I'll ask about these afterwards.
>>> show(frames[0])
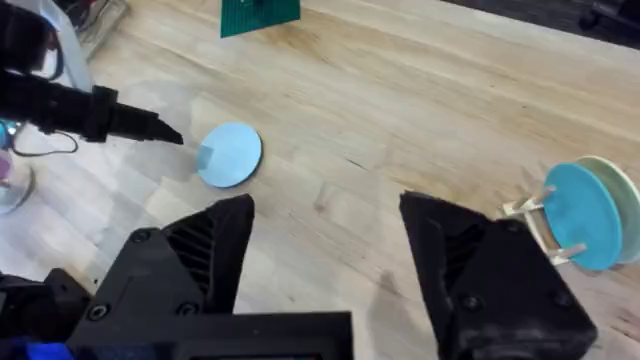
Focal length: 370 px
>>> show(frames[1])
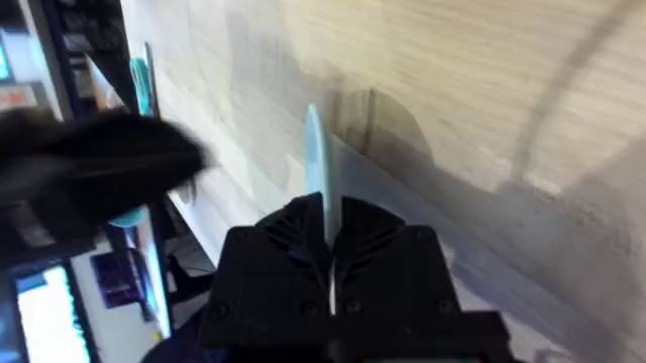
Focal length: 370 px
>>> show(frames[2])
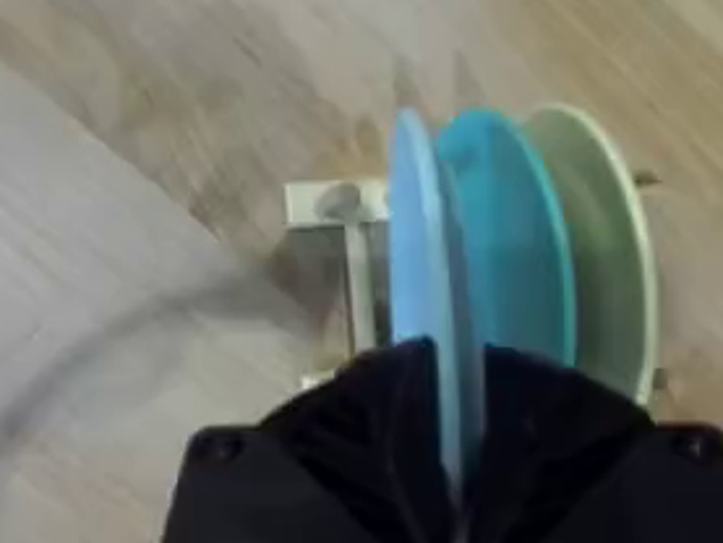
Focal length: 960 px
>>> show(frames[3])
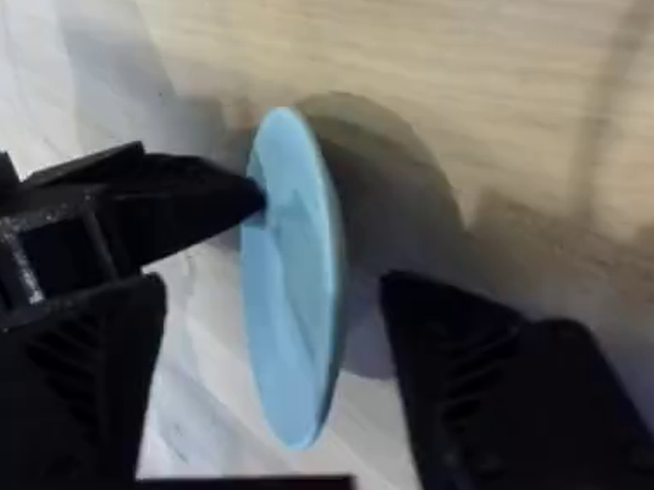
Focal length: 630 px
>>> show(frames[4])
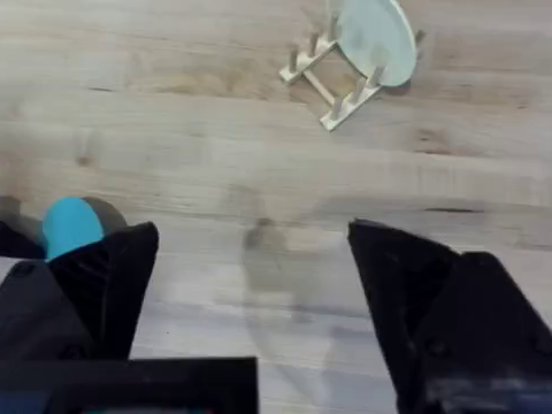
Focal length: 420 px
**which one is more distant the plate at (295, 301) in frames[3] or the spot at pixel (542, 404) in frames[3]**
the plate at (295, 301) in frames[3]

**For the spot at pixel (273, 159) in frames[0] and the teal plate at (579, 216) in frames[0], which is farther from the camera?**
the spot at pixel (273, 159) in frames[0]

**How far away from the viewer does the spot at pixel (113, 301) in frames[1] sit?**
84.2 in

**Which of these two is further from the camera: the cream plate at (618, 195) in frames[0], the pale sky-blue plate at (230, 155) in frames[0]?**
the pale sky-blue plate

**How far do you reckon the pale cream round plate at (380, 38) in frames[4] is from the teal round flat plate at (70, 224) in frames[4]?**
14.6 in

